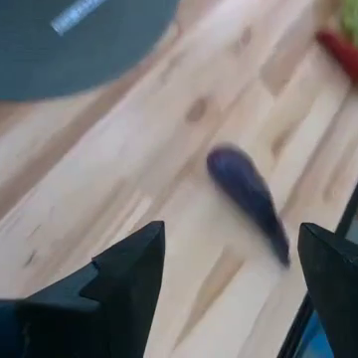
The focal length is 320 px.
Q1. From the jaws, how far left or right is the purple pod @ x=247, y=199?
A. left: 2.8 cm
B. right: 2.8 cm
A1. B

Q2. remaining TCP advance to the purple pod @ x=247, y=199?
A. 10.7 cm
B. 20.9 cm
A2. B

